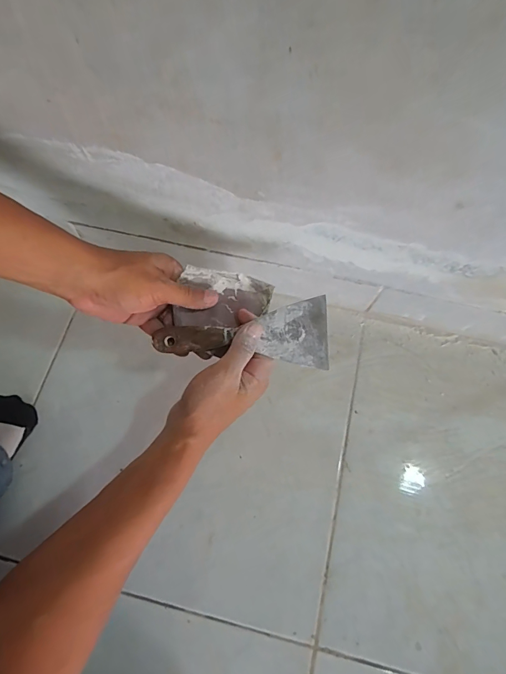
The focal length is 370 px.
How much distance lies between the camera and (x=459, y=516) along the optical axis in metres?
0.438

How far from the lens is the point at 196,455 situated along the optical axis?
324mm

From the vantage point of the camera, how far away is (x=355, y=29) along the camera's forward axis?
0.664 feet

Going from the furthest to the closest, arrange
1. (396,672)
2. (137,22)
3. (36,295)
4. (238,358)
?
(36,295), (396,672), (238,358), (137,22)

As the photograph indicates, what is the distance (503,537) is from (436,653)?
14.6 centimetres

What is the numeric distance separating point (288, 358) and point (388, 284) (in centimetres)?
16.7

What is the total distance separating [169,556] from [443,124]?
19.03 inches

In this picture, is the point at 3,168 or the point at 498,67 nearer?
the point at 498,67

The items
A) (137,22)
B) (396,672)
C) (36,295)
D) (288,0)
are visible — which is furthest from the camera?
(36,295)

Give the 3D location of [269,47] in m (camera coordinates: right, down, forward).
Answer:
(0.010, -0.174, 0.222)

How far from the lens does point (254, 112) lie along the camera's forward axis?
0.875 ft

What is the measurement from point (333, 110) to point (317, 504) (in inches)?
15.84

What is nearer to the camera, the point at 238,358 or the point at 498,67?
the point at 498,67

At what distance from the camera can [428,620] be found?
405 mm

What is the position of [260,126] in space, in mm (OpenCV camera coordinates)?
(6, -158, 278)

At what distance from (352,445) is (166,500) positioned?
0.253 m

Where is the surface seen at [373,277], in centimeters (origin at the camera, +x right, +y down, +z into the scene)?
(14.1, -6.9, 43.4)

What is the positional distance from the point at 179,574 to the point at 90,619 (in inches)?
6.92

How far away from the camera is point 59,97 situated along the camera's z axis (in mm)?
294

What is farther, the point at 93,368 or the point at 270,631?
the point at 93,368

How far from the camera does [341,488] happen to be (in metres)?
0.451

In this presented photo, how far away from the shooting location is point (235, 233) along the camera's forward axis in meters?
0.410

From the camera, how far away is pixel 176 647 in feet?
1.298
